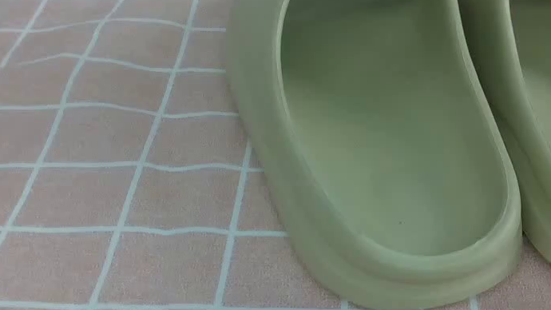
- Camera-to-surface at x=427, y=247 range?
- 26.0 cm.
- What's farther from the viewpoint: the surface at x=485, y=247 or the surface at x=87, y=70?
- The surface at x=87, y=70.
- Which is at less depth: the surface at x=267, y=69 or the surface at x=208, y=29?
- The surface at x=267, y=69.
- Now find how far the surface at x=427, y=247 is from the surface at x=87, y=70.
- 22.6 cm.
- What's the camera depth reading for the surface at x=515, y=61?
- 30.4 cm.
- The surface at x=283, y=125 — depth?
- 29.0 cm.
